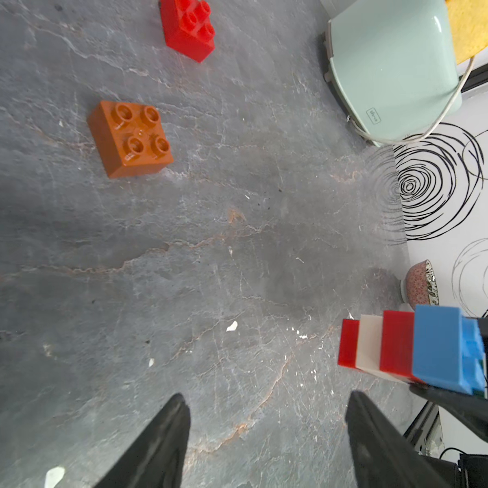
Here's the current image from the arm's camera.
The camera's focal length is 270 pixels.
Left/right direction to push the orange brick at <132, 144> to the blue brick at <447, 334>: right.
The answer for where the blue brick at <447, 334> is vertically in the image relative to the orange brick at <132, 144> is down.
